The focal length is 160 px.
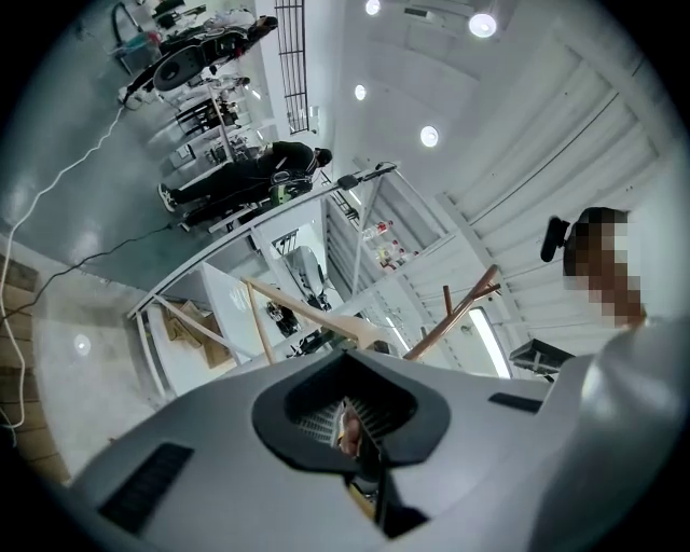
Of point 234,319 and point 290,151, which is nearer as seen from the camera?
point 234,319

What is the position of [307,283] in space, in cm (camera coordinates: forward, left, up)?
(119.2, 27.1, -5.8)

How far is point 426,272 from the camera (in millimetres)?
2703

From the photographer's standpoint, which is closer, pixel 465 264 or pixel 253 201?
pixel 253 201

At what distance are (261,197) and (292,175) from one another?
35.6 centimetres

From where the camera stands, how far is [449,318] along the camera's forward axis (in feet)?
1.331

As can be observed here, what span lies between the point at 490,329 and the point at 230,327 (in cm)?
237.0

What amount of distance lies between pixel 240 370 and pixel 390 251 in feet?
2.778

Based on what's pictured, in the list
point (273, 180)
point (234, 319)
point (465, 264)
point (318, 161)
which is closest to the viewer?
point (234, 319)

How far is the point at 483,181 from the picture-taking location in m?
1.137

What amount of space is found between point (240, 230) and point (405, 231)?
3.242 ft

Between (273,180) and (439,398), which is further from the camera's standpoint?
(273,180)

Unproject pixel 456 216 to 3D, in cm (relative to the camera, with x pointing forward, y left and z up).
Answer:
(151.4, -122.3, 64.6)

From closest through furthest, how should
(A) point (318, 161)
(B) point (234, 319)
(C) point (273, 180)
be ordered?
(B) point (234, 319), (C) point (273, 180), (A) point (318, 161)

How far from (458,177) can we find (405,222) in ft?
3.597

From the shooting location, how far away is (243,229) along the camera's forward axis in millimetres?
679

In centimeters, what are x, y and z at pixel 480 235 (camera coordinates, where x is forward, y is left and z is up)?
(146.6, -150.0, 43.9)

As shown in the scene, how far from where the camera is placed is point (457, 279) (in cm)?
209.9

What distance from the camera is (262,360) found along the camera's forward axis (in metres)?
0.538

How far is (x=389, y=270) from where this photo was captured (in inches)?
28.47

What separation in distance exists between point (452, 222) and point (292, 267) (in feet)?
5.449

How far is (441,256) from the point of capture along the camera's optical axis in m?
2.193

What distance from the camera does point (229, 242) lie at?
67.5 cm
